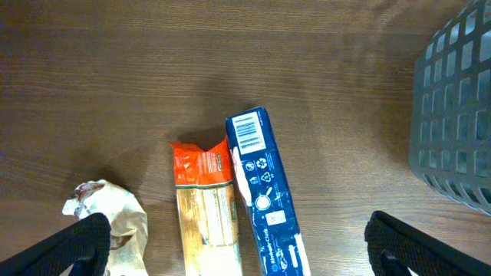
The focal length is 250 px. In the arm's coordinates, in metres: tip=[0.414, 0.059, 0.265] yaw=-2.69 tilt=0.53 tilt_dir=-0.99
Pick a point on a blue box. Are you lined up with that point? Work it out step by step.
Blue box: pixel (258, 165)
Going straight down, the gripper lands at: (256, 179)
Error right in the image: about 0.001 m
Error up in the image: about 0.016 m
Image right, in the arm's axes = (cos(yaw), sin(yaw)) = (cos(-2.69), sin(-2.69)) = (-0.900, -0.436)
Image up, in the arm's axes = (-sin(yaw), cos(yaw)) = (0.436, -0.900)
Move = error right * image right + error up * image up = 0.001 * (-0.900, -0.436) + 0.016 * (0.436, -0.900) = (0.006, -0.015) m
Goal = tip + move = (0.414, 0.059) + (0.006, -0.015) = (0.420, 0.044) m
Length of the move = sqrt(0.006^2 + (-0.015)^2) = 0.016 m
Lined up (within 0.02 m)? 0.016 < 0.02, so yes
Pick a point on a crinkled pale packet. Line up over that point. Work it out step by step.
Crinkled pale packet: pixel (100, 196)
Going straight down, the gripper lands at: (256, 179)
Error right in the image: about -0.205 m
Error up in the image: about -0.028 m
Image right, in the arm's axes = (cos(yaw), sin(yaw)) = (cos(-2.69), sin(-2.69)) = (-0.900, -0.436)
Image up, in the arm's axes = (-sin(yaw), cos(yaw)) = (0.436, -0.900)
Move = error right * image right + error up * image up = -0.205 * (-0.900, -0.436) + (-0.028) * (0.436, -0.900) = (0.172, 0.115) m
Goal = tip + move = (0.414, 0.059) + (0.172, 0.115) = (0.586, 0.174) m
Length of the move = sqrt(0.172^2 + 0.115^2) = 0.207 m
Already lined up (within 0.02 m)? 0.207 >= 0.02, so no
